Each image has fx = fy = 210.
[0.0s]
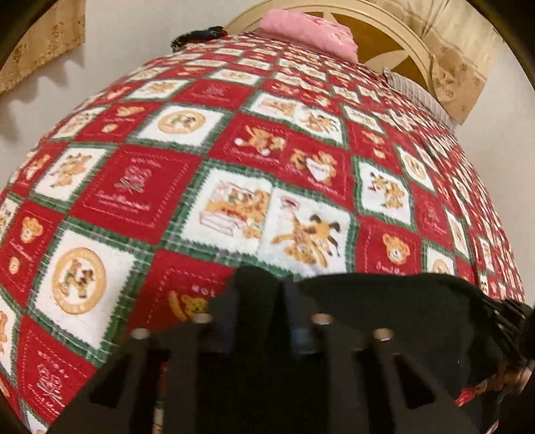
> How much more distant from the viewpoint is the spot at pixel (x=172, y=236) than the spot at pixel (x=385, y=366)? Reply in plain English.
Along the optical axis, the spot at pixel (x=172, y=236) is offset behind the spot at pixel (x=385, y=366) by 3.3 inches.
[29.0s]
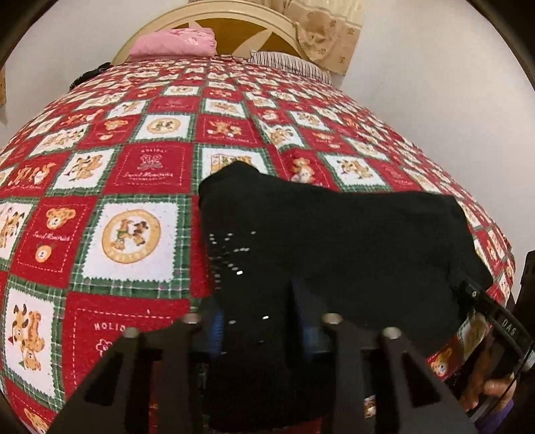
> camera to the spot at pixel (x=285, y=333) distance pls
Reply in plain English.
In camera coordinates, the spot at pixel (x=285, y=333) has a depth of 3.7 inches.
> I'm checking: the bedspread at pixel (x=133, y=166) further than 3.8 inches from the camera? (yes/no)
yes
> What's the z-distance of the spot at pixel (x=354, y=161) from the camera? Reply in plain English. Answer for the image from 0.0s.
The spot at pixel (x=354, y=161) has a depth from the camera of 8.7 inches.
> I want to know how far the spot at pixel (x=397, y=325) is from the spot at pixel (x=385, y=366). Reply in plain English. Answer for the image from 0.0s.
In the real scene, the spot at pixel (x=397, y=325) and the spot at pixel (x=385, y=366) are separated by 4.0 inches, point to point.
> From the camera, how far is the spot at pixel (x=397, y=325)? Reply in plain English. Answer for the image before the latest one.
The camera sees the spot at pixel (x=397, y=325) at a depth of 4.8 inches.
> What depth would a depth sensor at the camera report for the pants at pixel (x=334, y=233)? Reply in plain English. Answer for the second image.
From where the picture was taken, the pants at pixel (x=334, y=233) is about 5.8 inches away.
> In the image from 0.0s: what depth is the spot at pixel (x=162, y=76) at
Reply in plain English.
From the lens, the spot at pixel (x=162, y=76) is about 10.6 inches away.
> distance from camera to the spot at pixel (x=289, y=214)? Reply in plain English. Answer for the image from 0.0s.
From the lens, the spot at pixel (x=289, y=214) is about 6.4 inches away.
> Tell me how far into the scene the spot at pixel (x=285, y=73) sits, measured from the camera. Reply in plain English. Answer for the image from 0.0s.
Measured from the camera, the spot at pixel (x=285, y=73) is 14.8 inches away.
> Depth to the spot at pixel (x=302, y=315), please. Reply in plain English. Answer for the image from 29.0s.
Relative to the camera, the spot at pixel (x=302, y=315) sits at a depth of 3.3 inches.
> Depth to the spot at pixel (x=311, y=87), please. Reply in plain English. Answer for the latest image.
The spot at pixel (x=311, y=87) sits 30.5 inches from the camera.
